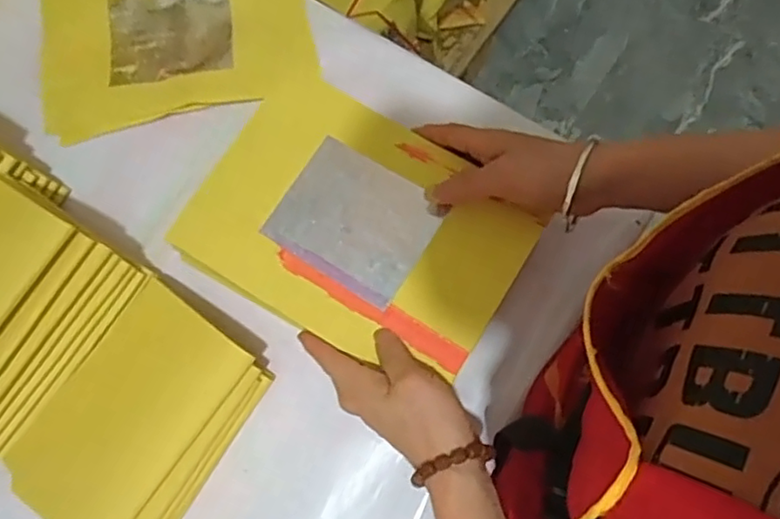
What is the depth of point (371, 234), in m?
0.436
